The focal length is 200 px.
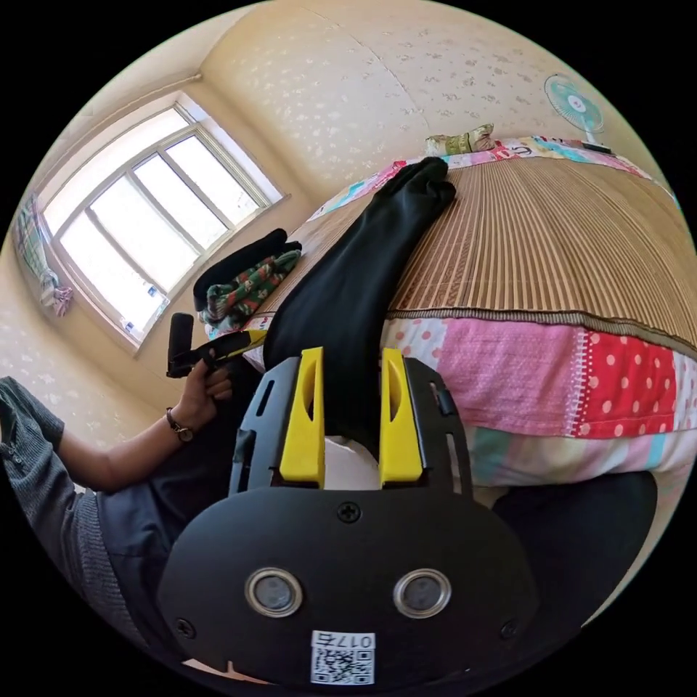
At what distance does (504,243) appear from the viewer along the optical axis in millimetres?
183

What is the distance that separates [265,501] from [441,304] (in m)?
0.198

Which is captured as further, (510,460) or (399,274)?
(399,274)

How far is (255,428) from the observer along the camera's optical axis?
0.240ft

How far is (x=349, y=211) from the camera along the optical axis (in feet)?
2.333

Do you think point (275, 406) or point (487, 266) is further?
point (487, 266)

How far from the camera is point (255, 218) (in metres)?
1.414

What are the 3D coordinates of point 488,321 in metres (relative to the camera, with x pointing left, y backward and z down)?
(-0.114, -0.144, -0.029)

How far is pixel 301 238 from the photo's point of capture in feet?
2.882

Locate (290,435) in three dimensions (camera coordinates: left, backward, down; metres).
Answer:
(0.022, -0.071, 0.029)

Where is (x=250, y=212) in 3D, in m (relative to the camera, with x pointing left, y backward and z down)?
(0.967, -1.557, -1.406)

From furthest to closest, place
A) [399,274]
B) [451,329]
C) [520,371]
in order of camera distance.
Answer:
[399,274] → [451,329] → [520,371]

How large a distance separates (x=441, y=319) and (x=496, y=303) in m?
0.053

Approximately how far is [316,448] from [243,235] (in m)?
1.893

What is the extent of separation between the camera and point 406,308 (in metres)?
0.208

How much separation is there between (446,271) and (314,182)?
2.089 metres

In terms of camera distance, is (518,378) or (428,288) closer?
(518,378)

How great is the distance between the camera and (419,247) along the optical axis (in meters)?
0.286

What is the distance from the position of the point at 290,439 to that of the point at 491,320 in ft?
0.548

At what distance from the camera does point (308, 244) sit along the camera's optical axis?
0.694m

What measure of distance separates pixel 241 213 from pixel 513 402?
227.8 centimetres

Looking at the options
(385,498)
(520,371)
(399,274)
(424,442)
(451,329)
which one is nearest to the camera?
(385,498)

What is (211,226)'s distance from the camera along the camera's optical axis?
1337 millimetres
